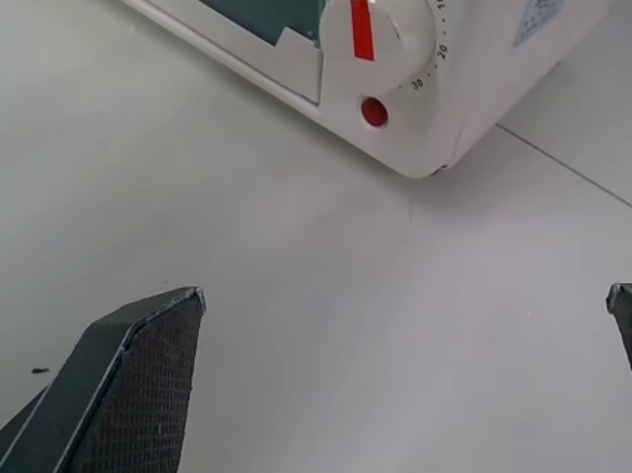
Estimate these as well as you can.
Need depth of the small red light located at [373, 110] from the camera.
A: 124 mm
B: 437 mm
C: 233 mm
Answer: C: 233 mm
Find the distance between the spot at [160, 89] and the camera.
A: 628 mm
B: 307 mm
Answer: B: 307 mm
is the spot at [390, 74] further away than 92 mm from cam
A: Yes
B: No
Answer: A: Yes
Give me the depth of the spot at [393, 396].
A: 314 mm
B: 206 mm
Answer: B: 206 mm
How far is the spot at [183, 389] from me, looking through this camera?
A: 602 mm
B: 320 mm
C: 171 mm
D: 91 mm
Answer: D: 91 mm
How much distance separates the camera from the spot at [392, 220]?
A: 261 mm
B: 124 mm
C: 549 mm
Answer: A: 261 mm
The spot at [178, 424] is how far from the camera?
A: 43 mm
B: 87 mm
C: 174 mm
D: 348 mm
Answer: B: 87 mm
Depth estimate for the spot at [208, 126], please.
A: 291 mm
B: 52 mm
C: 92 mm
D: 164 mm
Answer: A: 291 mm
